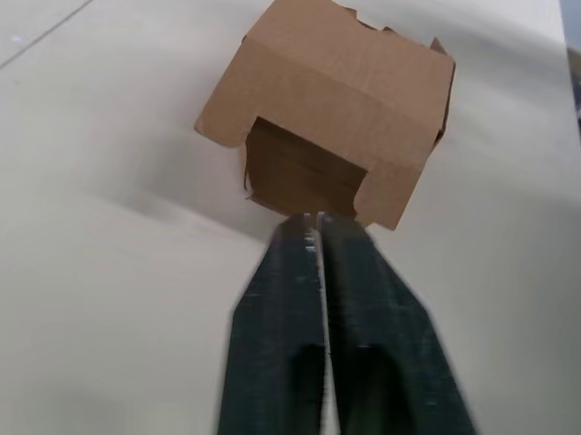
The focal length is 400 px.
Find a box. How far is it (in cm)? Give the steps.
Location: (330, 101)
Edges: (231, 63), (425, 160)
Apparent size = √((425 - 231)² + (160 - 63)²) = 217 px
Actual size ≈ 9.6 cm
Distance from the camera = focal length × actual size / apparent size = 400 × 9.6 / 217 = 17.7 cm
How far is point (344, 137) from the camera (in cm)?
17.5
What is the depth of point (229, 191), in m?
0.207
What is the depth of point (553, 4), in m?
0.474
